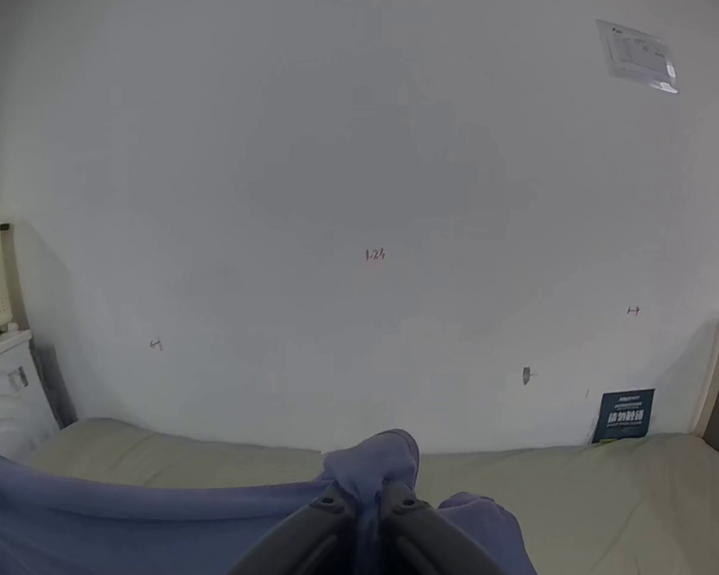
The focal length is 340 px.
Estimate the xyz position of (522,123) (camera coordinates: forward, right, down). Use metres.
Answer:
(0.613, 0.333, -0.354)

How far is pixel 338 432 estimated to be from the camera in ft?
2.625

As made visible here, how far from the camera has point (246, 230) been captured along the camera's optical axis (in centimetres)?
74.8

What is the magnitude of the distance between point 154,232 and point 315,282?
46.7 centimetres

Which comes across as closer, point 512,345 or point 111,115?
point 512,345

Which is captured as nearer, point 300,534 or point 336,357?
point 300,534

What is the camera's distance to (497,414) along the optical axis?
72.6 cm

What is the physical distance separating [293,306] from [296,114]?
0.429 meters

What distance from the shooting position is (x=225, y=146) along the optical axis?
0.721 metres

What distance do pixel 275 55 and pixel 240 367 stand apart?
0.760m

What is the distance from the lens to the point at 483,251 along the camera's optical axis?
0.674 metres

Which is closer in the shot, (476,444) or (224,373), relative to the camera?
(476,444)

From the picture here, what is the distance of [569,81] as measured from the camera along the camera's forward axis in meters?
0.572

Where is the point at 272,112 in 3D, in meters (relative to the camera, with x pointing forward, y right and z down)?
(0.691, -0.195, -0.395)

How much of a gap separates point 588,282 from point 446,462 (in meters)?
0.519

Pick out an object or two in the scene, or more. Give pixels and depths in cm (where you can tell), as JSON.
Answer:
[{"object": "pale green sheet", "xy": [606, 528], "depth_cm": 39.1}, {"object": "shirt", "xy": [78, 528]}]

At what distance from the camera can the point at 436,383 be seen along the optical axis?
73.8 centimetres

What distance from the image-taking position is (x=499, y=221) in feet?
2.160
